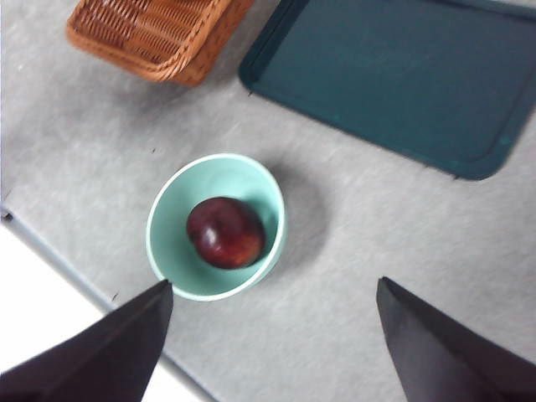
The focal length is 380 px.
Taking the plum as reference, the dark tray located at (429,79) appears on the right side in the photo.
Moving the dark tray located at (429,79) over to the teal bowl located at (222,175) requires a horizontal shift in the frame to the left.
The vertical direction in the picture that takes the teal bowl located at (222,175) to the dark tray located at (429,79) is up.
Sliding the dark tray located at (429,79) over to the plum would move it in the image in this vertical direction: down.
